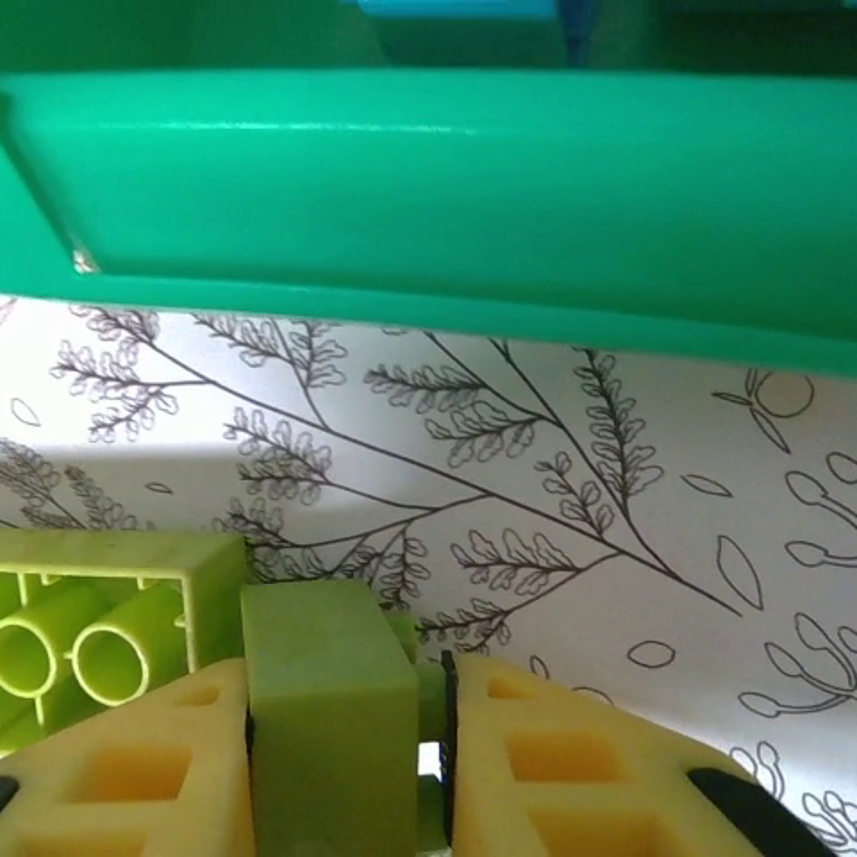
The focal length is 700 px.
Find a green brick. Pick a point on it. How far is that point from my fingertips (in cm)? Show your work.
Where the fingertips would meet: pixel (349, 693), depth ≈ 9.3 cm
Green brick: pixel (332, 682), depth ≈ 8.0 cm
Forward = object depth - fingertip depth = 8.0 - 9.3 = -1.3 cm
Right of the fingertips ≈ -0.2 cm
Down from the fingertips ≈ -0.6 cm
Total distance = √(forward² + right² + down²) = √((-1.3)² + (-0.2)² + (-0.6)²) = 1.4 cm
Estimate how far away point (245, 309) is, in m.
0.077
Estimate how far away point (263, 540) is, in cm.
11.6
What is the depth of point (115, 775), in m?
0.070
